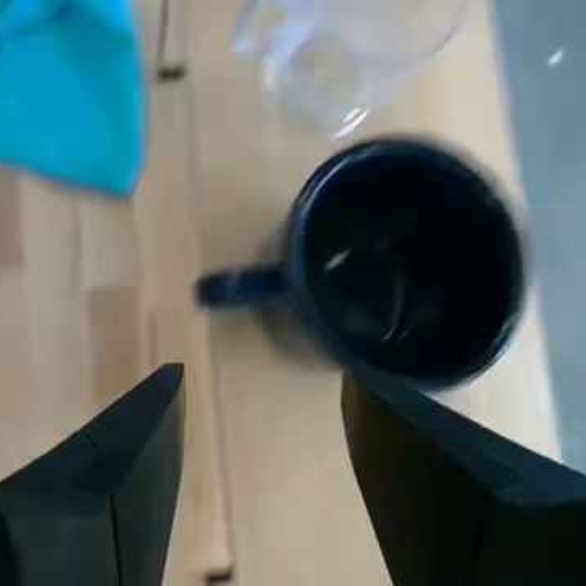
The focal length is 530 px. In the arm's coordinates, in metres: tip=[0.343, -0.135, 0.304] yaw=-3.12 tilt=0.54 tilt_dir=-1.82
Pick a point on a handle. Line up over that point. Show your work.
Handle: pixel (244, 287)
Going straight down, the gripper lands at: (170, 378)
Offset right in the picture ≈ 0.015 m
Offset up in the picture ≈ 0.038 m
Picture right, in the arm's axes = (cos(yaw), sin(yaw)) = (cos(-3.12), sin(-3.12)) = (-1.000, -0.022)
Picture up, in the arm's axes = (-sin(yaw), cos(yaw)) = (0.022, -1.000)
Move = offset right × picture right + offset up × picture up = 0.015 × (-1.000, -0.022) + 0.038 × (0.022, -1.000) = (-0.014, -0.038) m
Goal = tip + move = (0.343, -0.135) + (-0.014, -0.038) = (0.329, -0.173) m
Distance to move = √((-0.014)² + (-0.038)²) = 0.040 m
Already lined up (within 0.02 m)? 0.040 ≥ 0.02, so no
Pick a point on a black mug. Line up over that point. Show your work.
Black mug: pixel (396, 279)
Going straight down, the gripper lands at: (170, 378)
Offset right in the picture ≈ 0.102 m
Offset up in the picture ≈ 0.052 m
Picture right, in the arm's axes = (cos(yaw), sin(yaw)) = (cos(-3.12), sin(-3.12)) = (-1.000, -0.022)
Picture up, in the arm's axes = (-sin(yaw), cos(yaw)) = (0.022, -1.000)
Move = offset right × picture right + offset up × picture up = 0.102 × (-1.000, -0.022) + 0.052 × (0.022, -1.000) = (-0.101, -0.054) m
Goal = tip + move = (0.343, -0.135) + (-0.101, -0.054) = (0.242, -0.189) m
Distance to move = √((-0.101)² + (-0.054)²) = 0.115 m
Already lined up (within 0.02 m)? 0.115 ≥ 0.02, so no
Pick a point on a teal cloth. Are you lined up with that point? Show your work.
Teal cloth: pixel (34, 62)
Going straight down, the gripper lands at: (170, 378)
Offset right in the picture ≈ -0.112 m
Offset up in the picture ≈ 0.238 m
Picture right, in the arm's axes = (cos(yaw), sin(yaw)) = (cos(-3.12), sin(-3.12)) = (-1.000, -0.022)
Picture up, in the arm's axes = (-sin(yaw), cos(yaw)) = (0.022, -1.000)
Move = offset right × picture right + offset up × picture up = -0.112 × (-1.000, -0.022) + 0.238 × (0.022, -1.000) = (0.117, -0.236) m
Goal = tip + move = (0.343, -0.135) + (0.117, -0.236) = (0.460, -0.371) m
Distance to move = √(0.117² + (-0.236)²) = 0.263 m
Lined up (within 0.02 m)? 0.263 ≥ 0.02, so no
